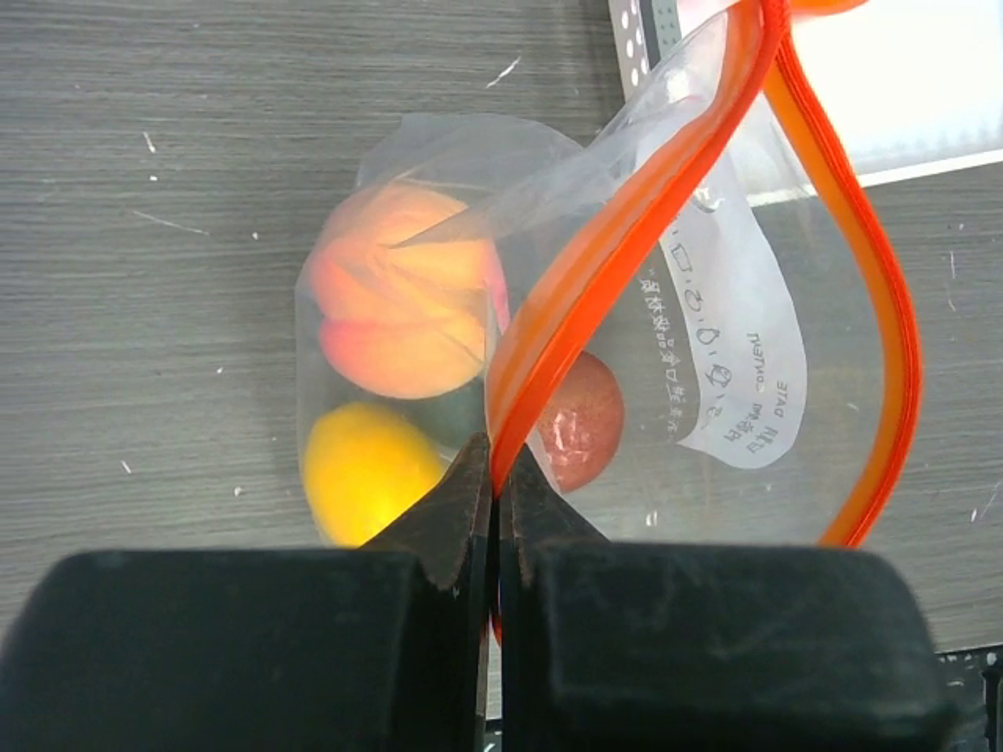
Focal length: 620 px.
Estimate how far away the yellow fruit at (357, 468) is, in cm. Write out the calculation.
Actual size ≈ 5.9 cm
Edges: (312, 506), (411, 424)
Size in the image = √((411 - 312)² + (506 - 424)²) = 129 px
Depth = focal length × actual size / size in the image = 620 × 5.9 / 129 = 28.4 cm
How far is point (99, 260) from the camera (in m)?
0.31
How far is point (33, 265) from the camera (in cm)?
30.1
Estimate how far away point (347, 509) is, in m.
0.28
